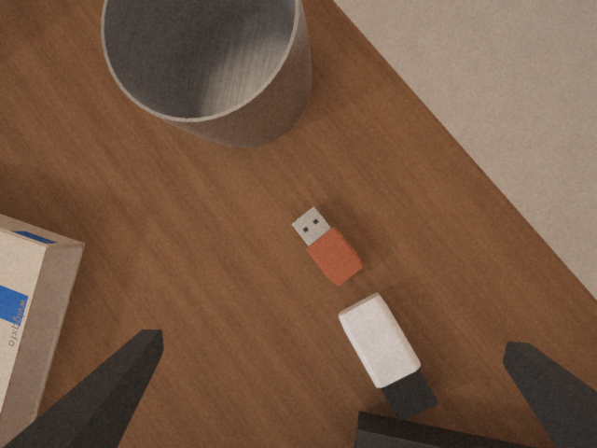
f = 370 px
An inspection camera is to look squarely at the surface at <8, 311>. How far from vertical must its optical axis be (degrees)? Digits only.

0

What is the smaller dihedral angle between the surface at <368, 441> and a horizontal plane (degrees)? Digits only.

0

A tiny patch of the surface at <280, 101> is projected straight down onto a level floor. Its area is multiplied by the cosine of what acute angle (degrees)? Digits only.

88

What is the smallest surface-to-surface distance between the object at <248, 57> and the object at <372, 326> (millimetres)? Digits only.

76

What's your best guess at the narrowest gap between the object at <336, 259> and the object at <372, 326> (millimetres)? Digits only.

10

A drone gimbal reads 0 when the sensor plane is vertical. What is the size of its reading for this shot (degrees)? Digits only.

80

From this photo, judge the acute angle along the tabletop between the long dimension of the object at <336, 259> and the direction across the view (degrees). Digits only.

52

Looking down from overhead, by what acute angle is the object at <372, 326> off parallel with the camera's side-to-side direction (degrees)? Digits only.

60

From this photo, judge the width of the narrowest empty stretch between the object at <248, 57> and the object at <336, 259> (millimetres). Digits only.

33

